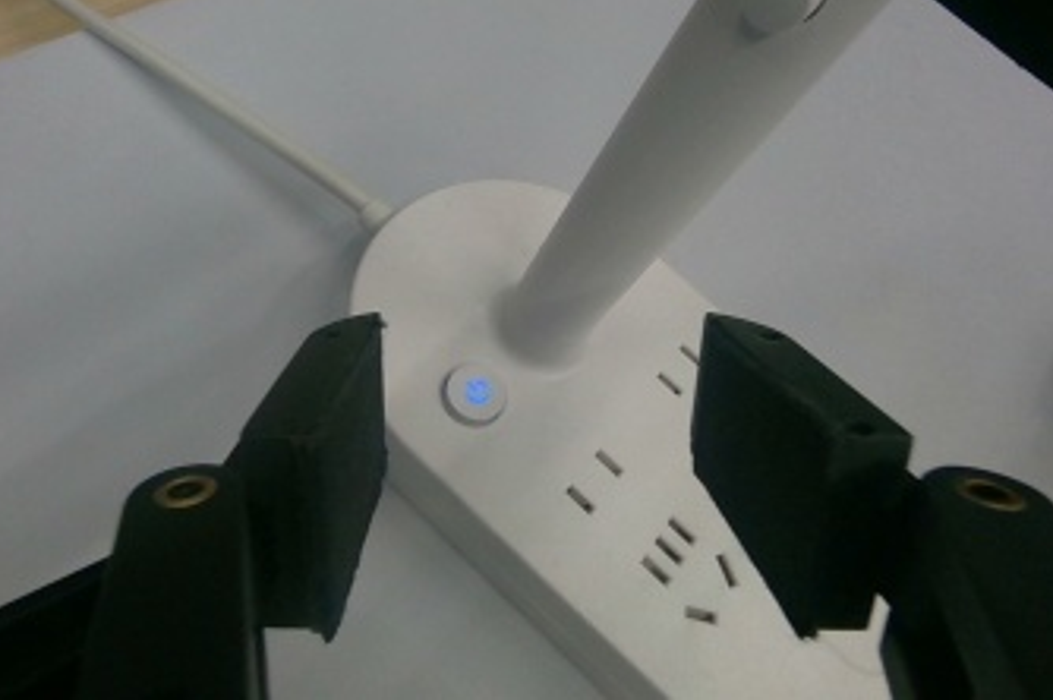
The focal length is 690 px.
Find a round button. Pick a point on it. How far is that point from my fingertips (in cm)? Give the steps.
Where the fingertips would meet: pixel (537, 367), depth ≈ 11.4 cm
Round button: pixel (471, 389), depth ≈ 17.0 cm
Ahead = object depth - fingertip depth = 17.0 - 11.4 = 5.6 cm
Right of the fingertips ≈ -1.2 cm
Down from the fingertips ≈ 0.9 cm
Straight-line distance = √(ahead² + right² + down²) = √(5.6² + (-1.2)² + 0.9²) = 5.8 cm
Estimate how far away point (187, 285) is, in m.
0.197
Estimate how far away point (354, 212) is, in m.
0.223
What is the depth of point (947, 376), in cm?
26.1
